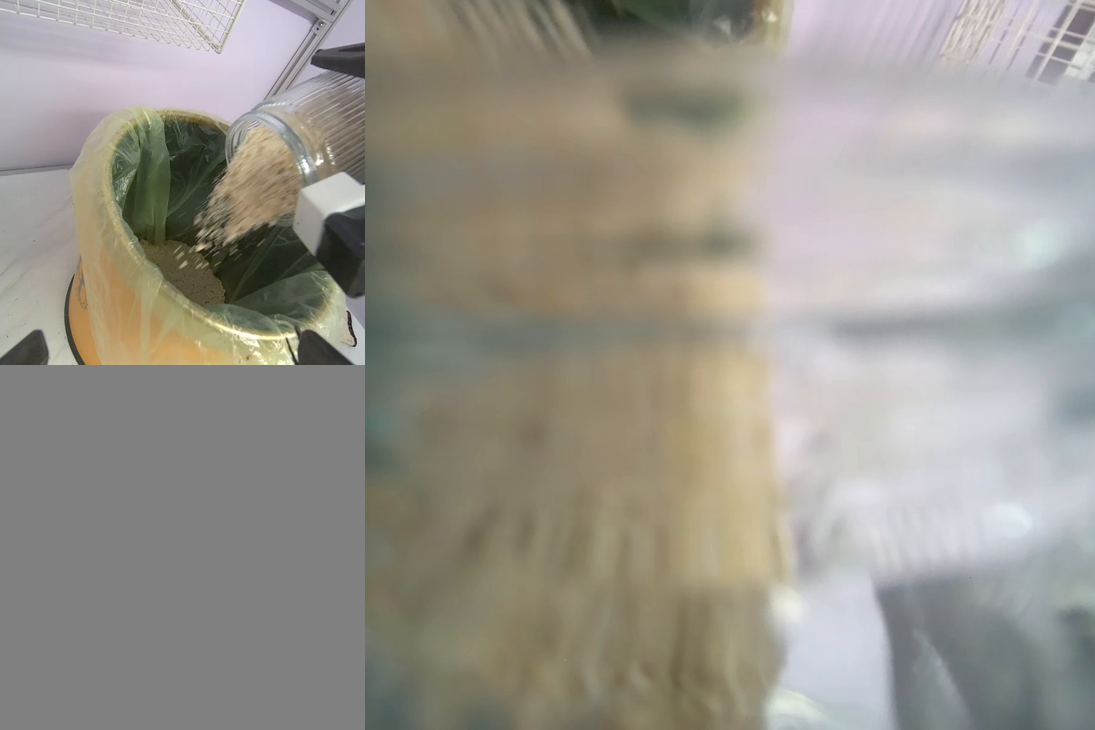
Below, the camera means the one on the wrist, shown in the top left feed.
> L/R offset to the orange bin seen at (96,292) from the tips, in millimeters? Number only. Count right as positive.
-54
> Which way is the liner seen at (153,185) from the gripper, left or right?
left
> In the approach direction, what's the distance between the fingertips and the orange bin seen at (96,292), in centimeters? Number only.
6
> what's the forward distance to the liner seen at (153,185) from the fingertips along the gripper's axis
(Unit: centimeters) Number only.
22
